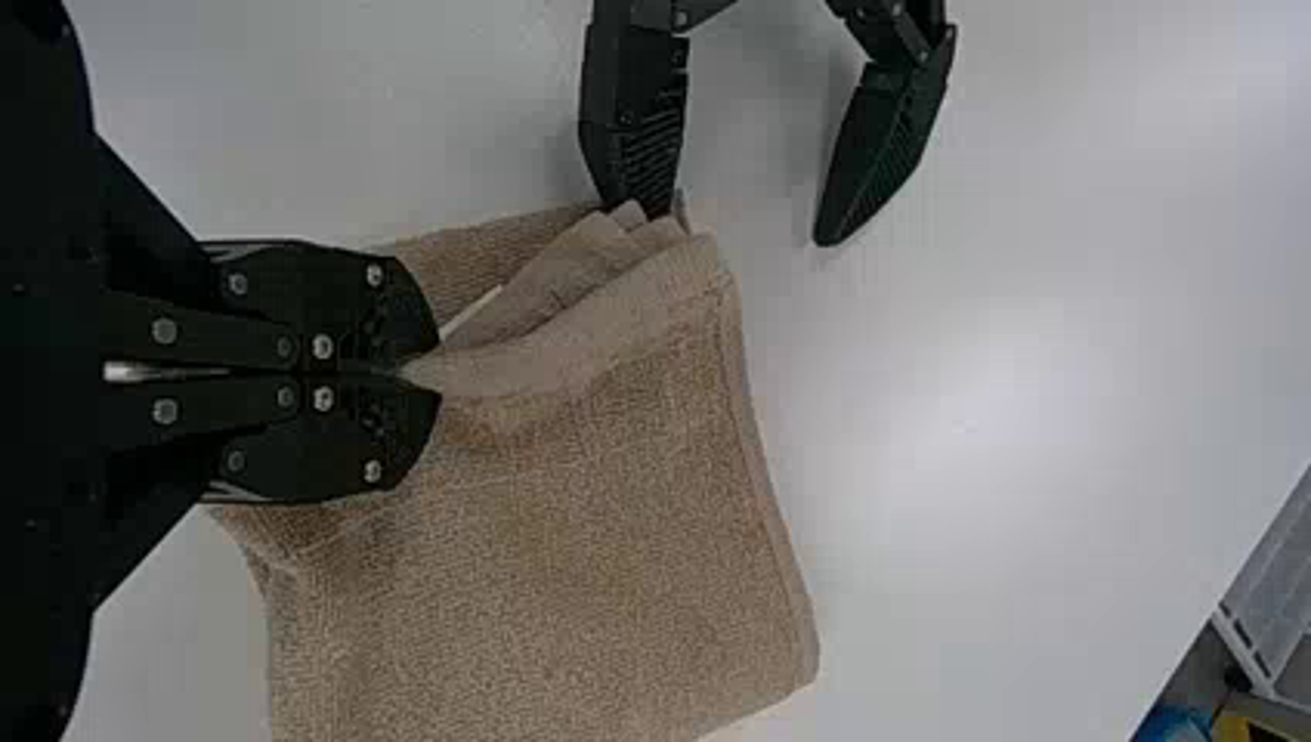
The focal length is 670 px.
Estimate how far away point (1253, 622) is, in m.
1.587
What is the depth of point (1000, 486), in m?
0.338
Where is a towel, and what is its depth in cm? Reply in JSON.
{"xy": [551, 595], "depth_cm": 22.3}
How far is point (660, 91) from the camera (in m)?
0.217
